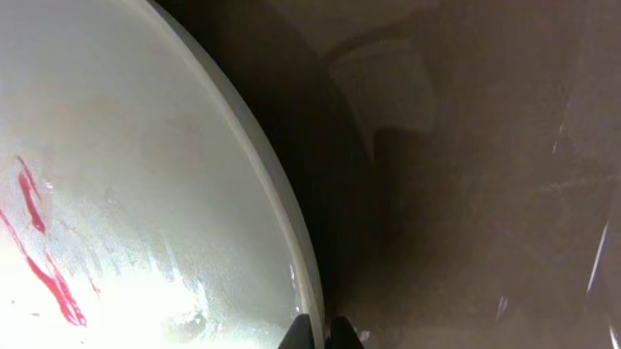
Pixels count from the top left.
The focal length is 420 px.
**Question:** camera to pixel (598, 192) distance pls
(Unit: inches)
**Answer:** Its depth is about 3.0 in.

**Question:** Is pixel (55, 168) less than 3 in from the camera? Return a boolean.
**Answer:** False

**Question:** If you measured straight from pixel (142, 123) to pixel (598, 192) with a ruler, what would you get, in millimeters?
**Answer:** Looks like 101 mm.

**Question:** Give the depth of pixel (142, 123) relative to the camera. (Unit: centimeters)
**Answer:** About 10.4 cm from the camera.

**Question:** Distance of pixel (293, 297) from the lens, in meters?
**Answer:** The camera is 0.102 m from pixel (293, 297).

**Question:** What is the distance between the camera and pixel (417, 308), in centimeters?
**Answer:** It's 9.6 cm away.

